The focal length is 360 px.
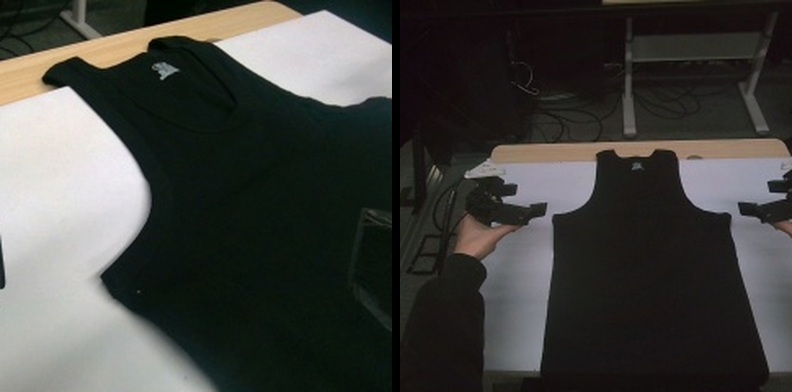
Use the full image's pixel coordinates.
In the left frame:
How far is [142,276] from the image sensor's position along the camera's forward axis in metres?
0.216

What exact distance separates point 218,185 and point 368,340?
5.59 inches

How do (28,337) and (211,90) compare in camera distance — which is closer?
(28,337)

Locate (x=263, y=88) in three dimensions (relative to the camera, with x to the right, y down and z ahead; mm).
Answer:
(72, -118, 404)

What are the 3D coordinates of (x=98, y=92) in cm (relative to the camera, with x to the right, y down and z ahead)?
(-9.2, -9.8, 32.5)

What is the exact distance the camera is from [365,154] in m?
0.369

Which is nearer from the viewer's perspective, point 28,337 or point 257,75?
point 28,337

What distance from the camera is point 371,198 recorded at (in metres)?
0.329

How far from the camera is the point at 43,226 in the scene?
0.726 feet

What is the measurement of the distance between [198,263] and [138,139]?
0.401 feet

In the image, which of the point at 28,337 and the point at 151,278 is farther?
the point at 151,278

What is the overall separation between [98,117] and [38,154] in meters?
0.070

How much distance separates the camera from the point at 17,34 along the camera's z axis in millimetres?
1518

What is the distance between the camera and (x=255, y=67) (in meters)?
0.438

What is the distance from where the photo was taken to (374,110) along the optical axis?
0.421m

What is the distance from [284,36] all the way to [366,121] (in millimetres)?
193

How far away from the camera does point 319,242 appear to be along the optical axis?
0.278 meters
